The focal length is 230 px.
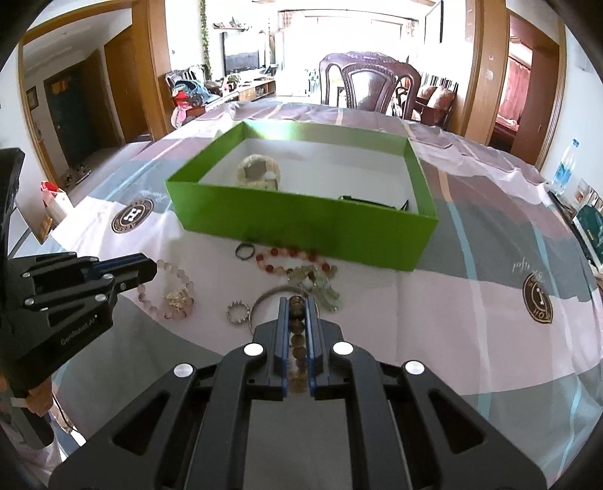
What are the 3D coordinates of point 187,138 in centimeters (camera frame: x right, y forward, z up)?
(-28.8, 51.0, 27.7)

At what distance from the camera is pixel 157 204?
12.41 inches

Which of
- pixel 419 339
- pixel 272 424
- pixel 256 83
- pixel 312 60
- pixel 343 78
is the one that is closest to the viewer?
pixel 272 424

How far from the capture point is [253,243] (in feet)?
0.829

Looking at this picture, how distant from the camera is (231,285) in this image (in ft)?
0.714

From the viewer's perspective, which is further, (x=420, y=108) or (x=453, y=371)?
(x=420, y=108)

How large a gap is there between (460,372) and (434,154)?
468 millimetres

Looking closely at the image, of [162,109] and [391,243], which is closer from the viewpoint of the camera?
[391,243]

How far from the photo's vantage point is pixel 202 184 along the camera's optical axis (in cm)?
20.6

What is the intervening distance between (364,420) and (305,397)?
12.6 cm

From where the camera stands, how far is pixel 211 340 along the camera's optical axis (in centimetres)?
17.8

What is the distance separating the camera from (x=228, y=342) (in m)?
0.178

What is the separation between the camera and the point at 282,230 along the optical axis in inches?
8.88

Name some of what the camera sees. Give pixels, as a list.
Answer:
- pale pink bead bracelet (172, 290)

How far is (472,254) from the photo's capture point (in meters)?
0.237

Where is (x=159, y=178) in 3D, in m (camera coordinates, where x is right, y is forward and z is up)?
(-0.266, 0.373, 0.129)

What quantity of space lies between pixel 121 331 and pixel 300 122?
371 mm

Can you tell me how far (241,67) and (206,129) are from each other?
4341 mm
